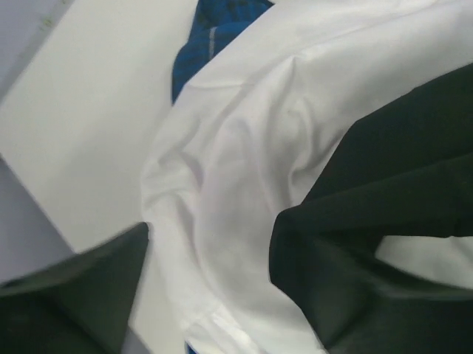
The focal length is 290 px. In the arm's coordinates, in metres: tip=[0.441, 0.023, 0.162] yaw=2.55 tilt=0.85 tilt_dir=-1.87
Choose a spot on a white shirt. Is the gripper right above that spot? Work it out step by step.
White shirt: pixel (236, 169)
Spot straight below the gripper: (248, 214)
Offset right in the image ≈ -0.006 m
Offset up in the image ≈ 0.031 m
Image right, in the arm's axes = (cos(yaw), sin(yaw)) = (cos(2.55), sin(2.55)) = (-0.830, 0.558)
Image up, in the arm's axes = (-sin(yaw), cos(yaw)) = (-0.558, -0.830)
Move = offset right × image right + offset up × image up = -0.006 × (-0.830, 0.558) + 0.031 × (-0.558, -0.830) = (-0.012, -0.029) m
Goal = tip + move = (0.441, 0.023) + (-0.012, -0.029) = (0.429, -0.006) m
Length of the move = √((-0.012)² + (-0.029)²) = 0.031 m
Lined up (within 0.02 m)? 0.031 ≥ 0.02, so no
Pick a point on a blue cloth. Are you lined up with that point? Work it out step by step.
Blue cloth: pixel (214, 29)
Spot straight below the gripper: (248, 214)
Offset right in the image ≈ -0.039 m
Offset up in the image ≈ 0.146 m
Image right, in the arm's axes = (cos(yaw), sin(yaw)) = (cos(2.55), sin(2.55)) = (-0.830, 0.558)
Image up, in the arm's axes = (-sin(yaw), cos(yaw)) = (-0.558, -0.830)
Move = offset right × image right + offset up × image up = -0.039 × (-0.830, 0.558) + 0.146 × (-0.558, -0.830) = (-0.049, -0.143) m
Goal = tip + move = (0.441, 0.023) + (-0.049, -0.143) = (0.392, -0.120) m
Length of the move = √((-0.049)² + (-0.143)²) = 0.151 m
Lined up (within 0.02 m)? 0.151 ≥ 0.02, so no
